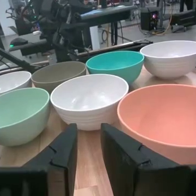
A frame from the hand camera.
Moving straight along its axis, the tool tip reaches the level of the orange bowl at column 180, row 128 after 6.7 inches.
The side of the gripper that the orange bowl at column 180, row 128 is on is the right.
